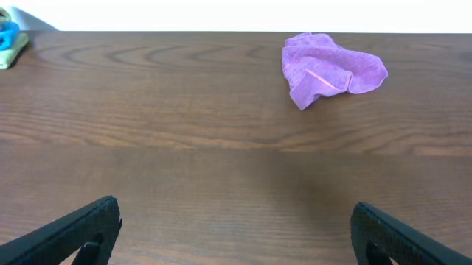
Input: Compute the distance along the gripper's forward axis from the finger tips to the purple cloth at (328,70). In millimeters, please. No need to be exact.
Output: 410 mm in the pointing direction.
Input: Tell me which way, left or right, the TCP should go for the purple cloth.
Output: For the purple cloth, it's right.
